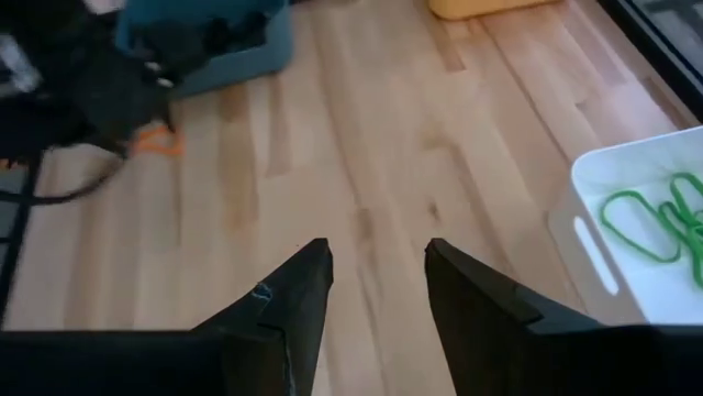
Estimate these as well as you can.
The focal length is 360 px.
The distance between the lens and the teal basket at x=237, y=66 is 43.1 centimeters.
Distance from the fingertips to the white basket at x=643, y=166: 29.7 centimeters.
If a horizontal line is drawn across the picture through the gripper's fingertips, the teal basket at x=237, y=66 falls above it.
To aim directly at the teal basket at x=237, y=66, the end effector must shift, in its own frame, up.
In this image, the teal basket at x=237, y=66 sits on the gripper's left.
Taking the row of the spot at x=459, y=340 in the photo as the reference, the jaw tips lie above it.
